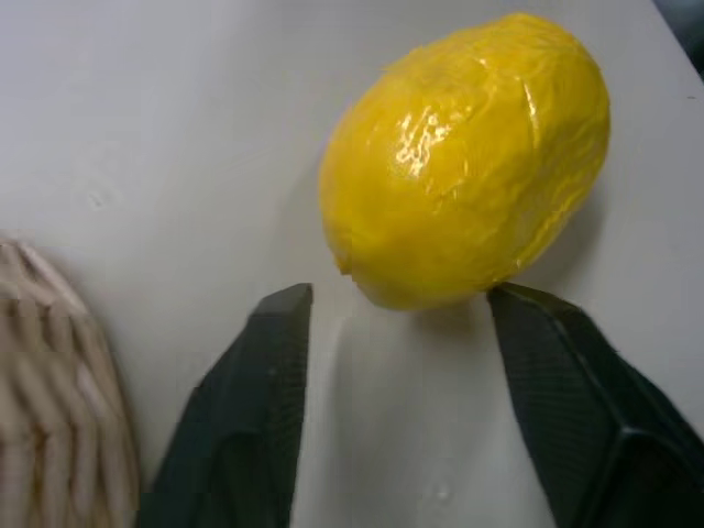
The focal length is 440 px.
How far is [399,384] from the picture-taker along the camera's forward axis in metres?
0.122

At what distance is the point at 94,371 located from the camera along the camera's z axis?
116mm

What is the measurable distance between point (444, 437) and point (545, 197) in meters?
0.068

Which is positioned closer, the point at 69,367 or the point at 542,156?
the point at 542,156

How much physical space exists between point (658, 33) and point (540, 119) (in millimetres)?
112

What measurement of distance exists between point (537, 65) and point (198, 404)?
82mm

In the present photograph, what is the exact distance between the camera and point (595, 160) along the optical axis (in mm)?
90

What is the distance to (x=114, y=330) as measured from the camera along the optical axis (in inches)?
5.59

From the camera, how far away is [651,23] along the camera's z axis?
5.79 inches

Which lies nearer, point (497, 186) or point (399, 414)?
point (497, 186)

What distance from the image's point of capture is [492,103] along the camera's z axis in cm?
7.7

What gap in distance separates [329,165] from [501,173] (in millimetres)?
37

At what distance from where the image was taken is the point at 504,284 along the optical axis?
0.098 meters

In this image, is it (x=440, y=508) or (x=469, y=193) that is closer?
(x=469, y=193)

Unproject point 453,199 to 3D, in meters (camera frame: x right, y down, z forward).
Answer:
(0.019, -0.012, 0.076)

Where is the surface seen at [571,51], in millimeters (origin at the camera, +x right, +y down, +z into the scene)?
(43, -42, 82)

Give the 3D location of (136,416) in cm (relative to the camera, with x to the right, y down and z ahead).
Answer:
(-6.3, 4.5, 12.9)

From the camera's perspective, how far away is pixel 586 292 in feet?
0.395

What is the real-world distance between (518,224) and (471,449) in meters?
0.064

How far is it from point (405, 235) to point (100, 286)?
0.120 metres

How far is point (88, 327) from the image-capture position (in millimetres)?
124
